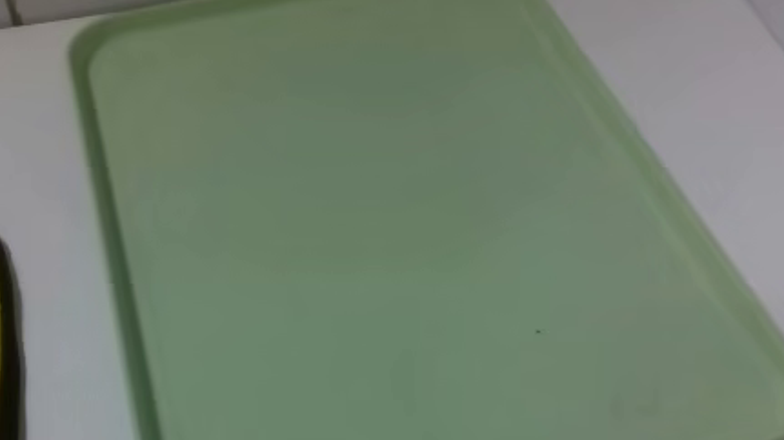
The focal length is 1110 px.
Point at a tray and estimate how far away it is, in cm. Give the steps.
Position in the image: (426, 299)
Endpoints: (120, 313), (668, 178)
Size in pixels = √((668 − 120)² + (313 − 178)²) = 564 px
Actual size ≈ 27.2 cm
Distance = focal length × actual size / size in pixels = 1110 × 27.2 / 564 = 53.5 cm
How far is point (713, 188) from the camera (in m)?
0.545
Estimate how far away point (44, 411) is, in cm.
47.6
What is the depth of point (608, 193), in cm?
54.4
